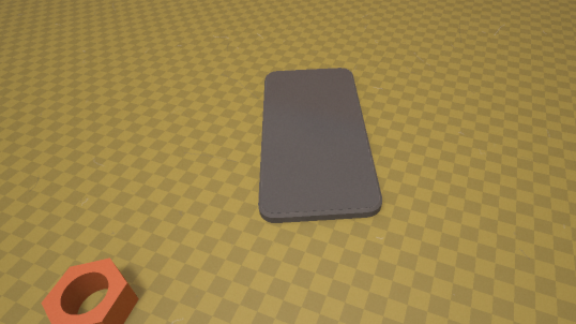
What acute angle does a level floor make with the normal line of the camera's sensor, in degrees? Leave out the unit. 45
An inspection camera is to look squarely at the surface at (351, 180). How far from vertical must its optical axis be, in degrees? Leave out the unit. 0
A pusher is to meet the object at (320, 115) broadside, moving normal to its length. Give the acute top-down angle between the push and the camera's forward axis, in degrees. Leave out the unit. 89
